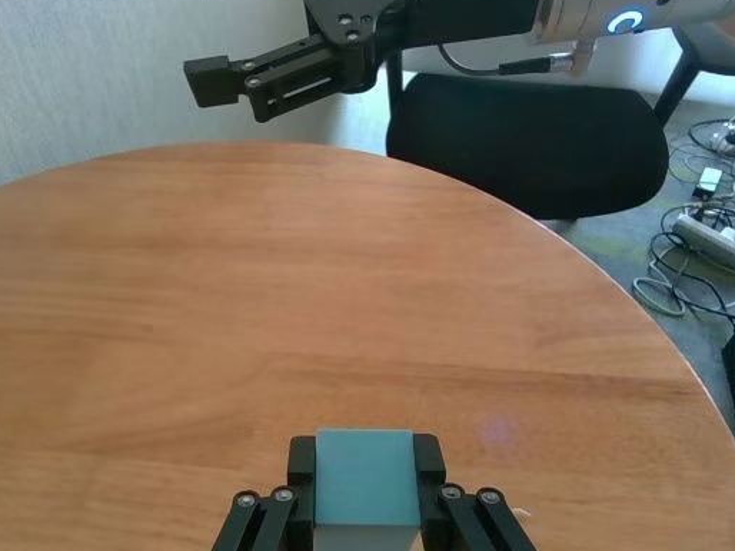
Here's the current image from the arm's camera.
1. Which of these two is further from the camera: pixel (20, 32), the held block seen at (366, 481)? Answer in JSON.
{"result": "pixel (20, 32)"}
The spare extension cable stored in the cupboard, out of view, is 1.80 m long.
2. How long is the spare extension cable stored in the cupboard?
The spare extension cable is 1.80 m long.
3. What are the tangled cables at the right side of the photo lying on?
The floor
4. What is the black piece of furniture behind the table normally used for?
It is normally used for sitting on.
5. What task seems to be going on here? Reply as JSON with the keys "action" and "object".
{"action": "holding in a gripper above a table", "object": "light blue block"}
